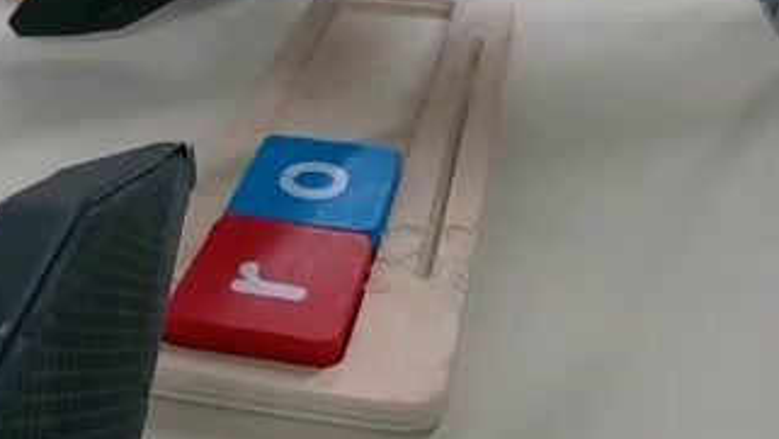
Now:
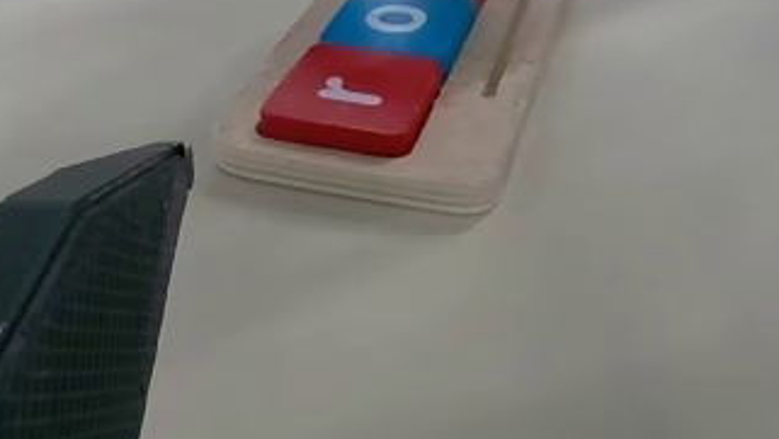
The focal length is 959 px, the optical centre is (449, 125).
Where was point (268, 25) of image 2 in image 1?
hidden
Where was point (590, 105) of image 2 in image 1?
[532, 279]
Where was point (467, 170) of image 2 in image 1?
[408, 378]
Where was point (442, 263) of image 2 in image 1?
out of view
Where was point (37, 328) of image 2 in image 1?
on the gripper
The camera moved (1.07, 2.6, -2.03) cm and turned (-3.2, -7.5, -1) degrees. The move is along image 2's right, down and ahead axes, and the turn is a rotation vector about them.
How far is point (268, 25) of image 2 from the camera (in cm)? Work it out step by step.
In image 1: hidden, so can't triangulate
Depth by eye: about 24.8 cm
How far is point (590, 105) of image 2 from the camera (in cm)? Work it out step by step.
In image 1: (532, 279)
Lens distortion: small
With the camera's turn undone = (532, 279) rotated by (3.2, 7.5, 1) degrees = (657, 229)
Parallax in y = 229 - 105 = 124 px
Pixels from centre = 229 - 125 = 104 px
Depth = (focal length * move down - pixels from centre * move ahead) / parallax = (959 * 2.6 - 104 * (-2.03)) / 124 = (2493.4 - (-211.12)) / 124 = 2704.52 / 124 = 21.8 cm
